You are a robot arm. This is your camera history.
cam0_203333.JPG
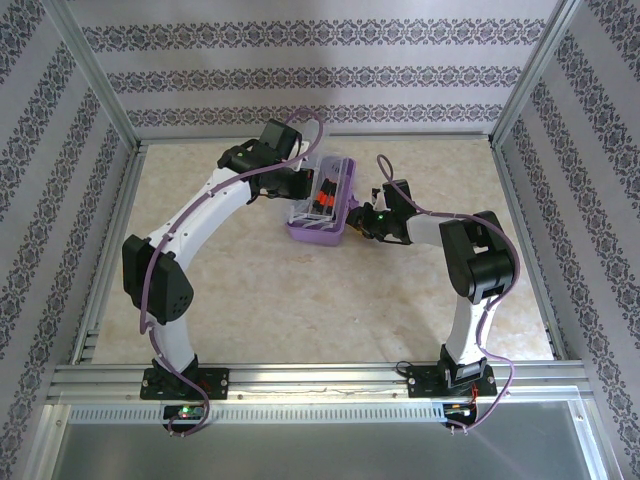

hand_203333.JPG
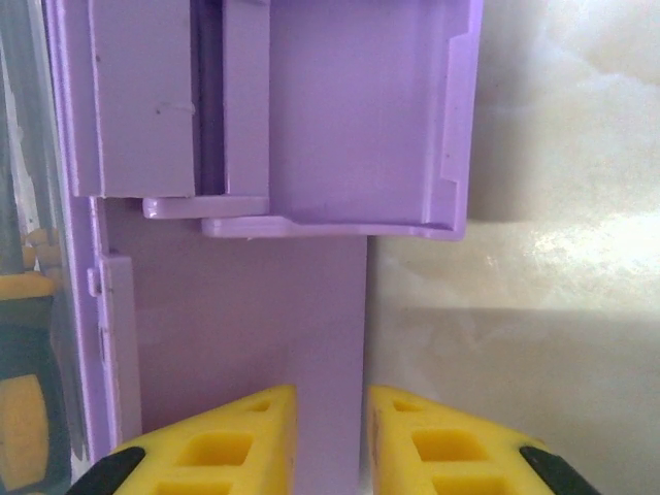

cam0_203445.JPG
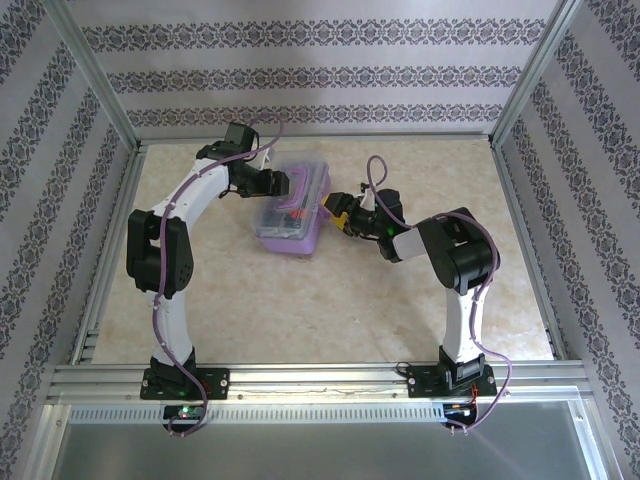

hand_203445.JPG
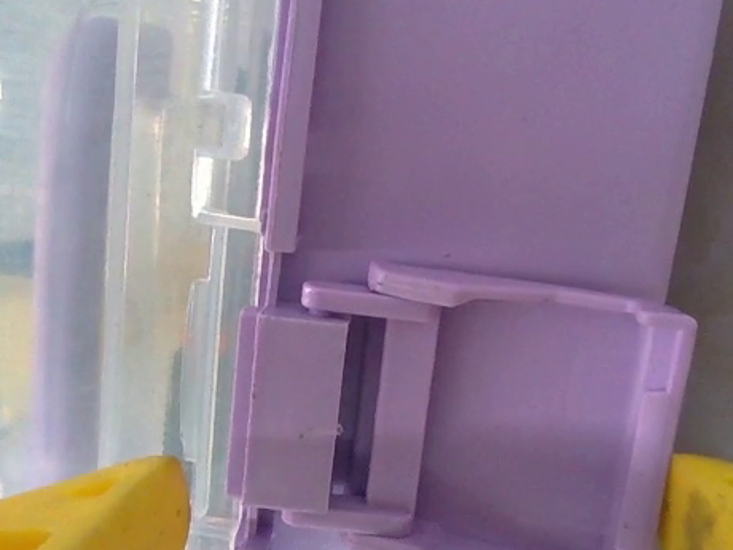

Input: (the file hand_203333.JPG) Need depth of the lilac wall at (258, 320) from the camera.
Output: The distance from the camera to the lilac wall at (258, 320) is 86 millimeters.
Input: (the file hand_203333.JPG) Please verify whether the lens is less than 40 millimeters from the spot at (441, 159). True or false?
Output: false
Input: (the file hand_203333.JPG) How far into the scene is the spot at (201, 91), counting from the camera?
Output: The picture puts the spot at (201, 91) at a depth of 65 millimeters.
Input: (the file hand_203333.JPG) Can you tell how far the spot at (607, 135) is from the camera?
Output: Looking through the camera, the spot at (607, 135) is about 72 millimeters away.
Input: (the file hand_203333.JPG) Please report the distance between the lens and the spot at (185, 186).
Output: The estimated depth of the spot at (185, 186) from the camera is 61 millimeters.
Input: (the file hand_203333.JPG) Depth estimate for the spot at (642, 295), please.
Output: The spot at (642, 295) sits 71 millimeters from the camera.
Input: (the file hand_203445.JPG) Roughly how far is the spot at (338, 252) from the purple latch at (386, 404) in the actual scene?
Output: A straight line from the spot at (338, 252) to the purple latch at (386, 404) would be 21 millimeters long.
